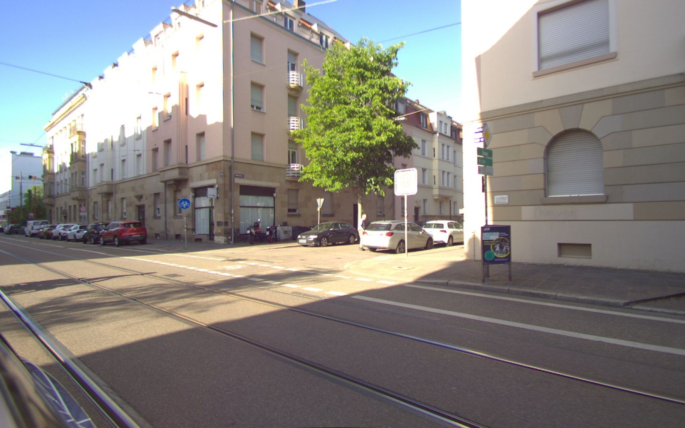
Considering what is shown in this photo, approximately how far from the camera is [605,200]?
9399 mm

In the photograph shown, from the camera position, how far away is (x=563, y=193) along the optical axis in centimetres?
1024

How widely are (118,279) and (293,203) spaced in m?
17.5

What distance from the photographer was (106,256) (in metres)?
15.6

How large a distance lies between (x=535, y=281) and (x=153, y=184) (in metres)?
28.6

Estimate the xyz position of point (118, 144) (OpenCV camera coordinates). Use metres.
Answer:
(-20.99, -6.33, 34.17)

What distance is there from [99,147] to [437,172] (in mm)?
36848

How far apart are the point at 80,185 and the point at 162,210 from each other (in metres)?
21.2

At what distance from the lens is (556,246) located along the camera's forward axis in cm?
1011

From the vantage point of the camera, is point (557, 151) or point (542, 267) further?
point (557, 151)

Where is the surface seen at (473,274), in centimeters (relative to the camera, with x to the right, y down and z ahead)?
(338, 149, 881)

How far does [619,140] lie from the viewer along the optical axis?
9.20 metres

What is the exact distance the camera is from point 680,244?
27.7 ft

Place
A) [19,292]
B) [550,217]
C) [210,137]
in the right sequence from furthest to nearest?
[210,137] > [550,217] > [19,292]

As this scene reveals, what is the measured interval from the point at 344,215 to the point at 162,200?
14.4 metres

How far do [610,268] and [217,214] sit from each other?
1954cm

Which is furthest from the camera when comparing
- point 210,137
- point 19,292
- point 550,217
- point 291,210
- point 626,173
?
point 291,210

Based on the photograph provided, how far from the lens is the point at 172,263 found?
12834 mm

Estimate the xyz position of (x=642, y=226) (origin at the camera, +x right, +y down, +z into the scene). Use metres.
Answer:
(7.64, 0.33, 8.91)

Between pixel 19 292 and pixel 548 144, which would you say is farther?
pixel 548 144

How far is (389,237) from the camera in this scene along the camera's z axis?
1554 cm

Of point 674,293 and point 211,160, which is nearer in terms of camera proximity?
point 674,293

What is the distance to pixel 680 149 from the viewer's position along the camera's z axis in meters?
8.43
